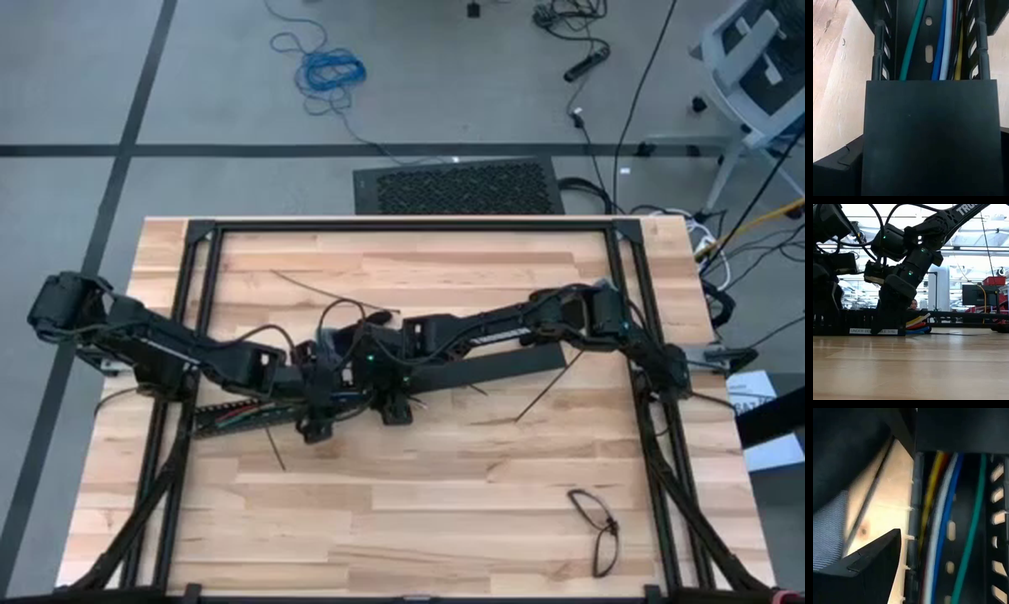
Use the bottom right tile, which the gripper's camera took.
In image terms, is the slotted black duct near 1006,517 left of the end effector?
No
